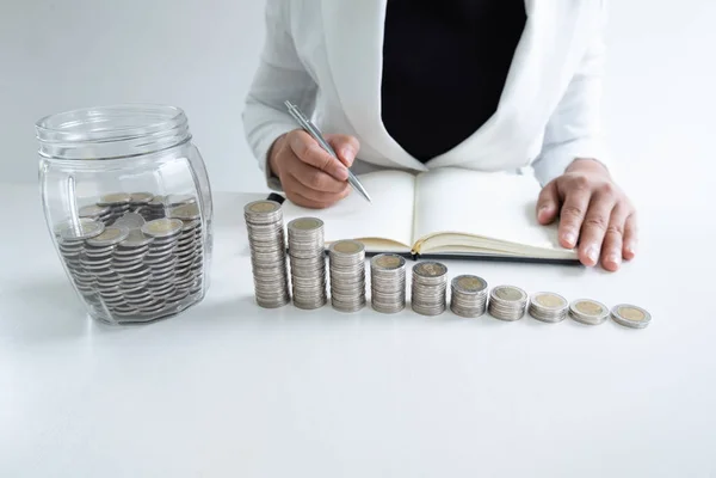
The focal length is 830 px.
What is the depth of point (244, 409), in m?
0.47
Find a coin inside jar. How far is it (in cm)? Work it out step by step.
Position in the image: (82, 231)
Opposite edges: (60, 234), (104, 226)
Size in pixels = √((104 − 60)² + (234 − 226)²) = 45 px
Actual size ≈ 2.8 cm
Distance from the camera = focal length × actual size / size in pixels = 830 × 2.8 / 45 = 51.6 cm
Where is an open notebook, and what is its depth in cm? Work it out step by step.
Position in the image: (443, 216)
Opposite edges: (283, 207), (555, 224)
Size in pixels = √((555 − 283)² + (224 − 207)²) = 273 px
Actual size ≈ 21.0 cm
Distance from the camera = focal length × actual size / size in pixels = 830 × 21.0 / 273 = 63.8 cm
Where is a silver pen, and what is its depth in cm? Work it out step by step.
Position in the image: (323, 143)
Opposite edges: (286, 102), (370, 201)
Size in pixels = √((370 − 286)² + (201 − 102)²) = 130 px
Actual size ≈ 10.3 cm
Distance from the camera = focal length × actual size / size in pixels = 830 × 10.3 / 130 = 65.8 cm
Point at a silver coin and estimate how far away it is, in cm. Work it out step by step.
Position in the image: (630, 316)
Opposite edges: (611, 311), (650, 320)
Size in pixels = √((650 − 611)² + (320 − 311)²) = 40 px
Actual size ≈ 2.7 cm
Distance from the camera = focal length × actual size / size in pixels = 830 × 2.7 / 40 = 56.0 cm
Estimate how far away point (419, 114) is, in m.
0.78
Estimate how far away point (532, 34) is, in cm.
70.9
